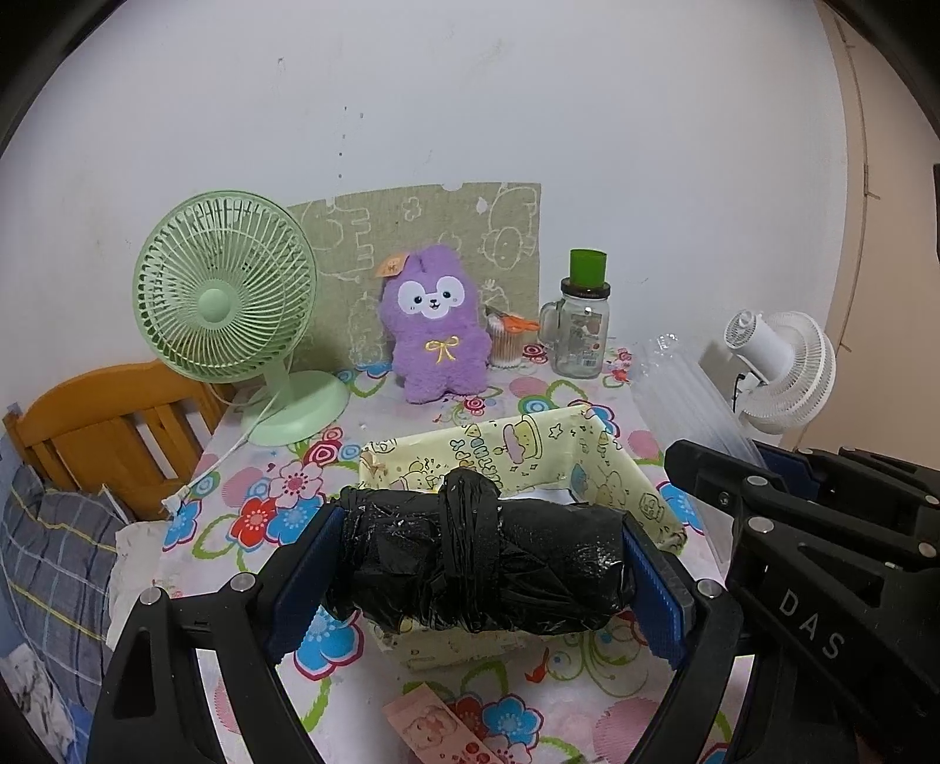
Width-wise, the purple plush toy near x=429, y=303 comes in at 4.6 in.
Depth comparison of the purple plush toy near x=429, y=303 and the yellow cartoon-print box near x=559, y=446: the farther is the purple plush toy.
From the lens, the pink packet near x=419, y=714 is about 6.9 in away.
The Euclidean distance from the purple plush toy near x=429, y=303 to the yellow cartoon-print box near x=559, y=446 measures 10.5 in.
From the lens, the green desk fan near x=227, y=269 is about 10.4 in away.
